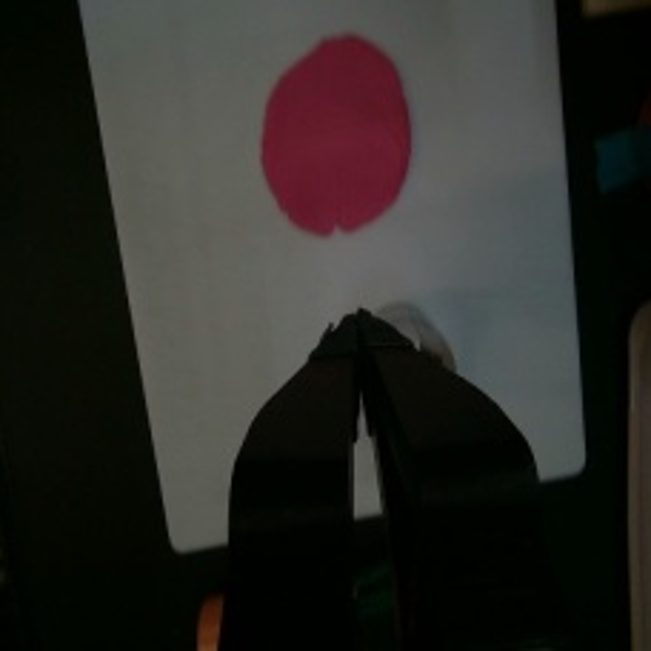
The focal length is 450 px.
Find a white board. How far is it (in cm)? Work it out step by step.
Location: (189, 27)
Opposite edges: (121, 237), (563, 163)
Apparent size = √((563 − 121)² + (237 − 163)²) = 448 px
True size ≈ 26.4 cm
Distance from the camera = focal length × true size / apparent size = 450 × 26.4 / 448 = 26.5 cm
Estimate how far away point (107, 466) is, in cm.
27.6
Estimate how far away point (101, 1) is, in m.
0.25
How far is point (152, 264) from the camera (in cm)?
26.6
